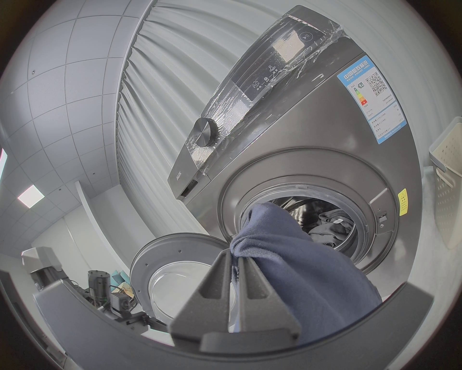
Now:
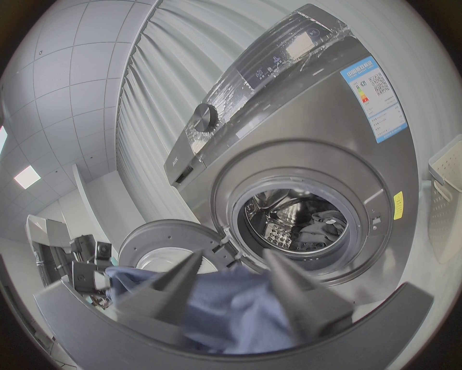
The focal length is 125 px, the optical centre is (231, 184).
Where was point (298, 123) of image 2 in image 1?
[299, 132]
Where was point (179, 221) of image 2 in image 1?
[187, 235]
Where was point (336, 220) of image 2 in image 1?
[343, 219]
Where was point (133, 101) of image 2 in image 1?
[131, 115]
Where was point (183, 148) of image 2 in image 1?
[186, 162]
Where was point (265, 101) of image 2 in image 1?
[264, 111]
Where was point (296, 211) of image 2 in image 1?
[302, 213]
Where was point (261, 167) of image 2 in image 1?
[265, 176]
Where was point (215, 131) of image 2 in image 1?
[217, 144]
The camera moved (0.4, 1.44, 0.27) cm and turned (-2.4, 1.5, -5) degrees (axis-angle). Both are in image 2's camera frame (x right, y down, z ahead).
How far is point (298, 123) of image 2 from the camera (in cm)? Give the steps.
In image 1: (299, 132)
Lens distortion: too large to triangulate
Depth: about 16.0 cm
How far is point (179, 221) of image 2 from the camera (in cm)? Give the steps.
In image 1: (187, 235)
Lens distortion: small
Without the rotation = (187, 235) rotated by (2.4, -1.5, 5) degrees = (180, 225)
Shift in y = 225 - 221 = 4 px, too small to triangulate
Depth: about 36.0 cm
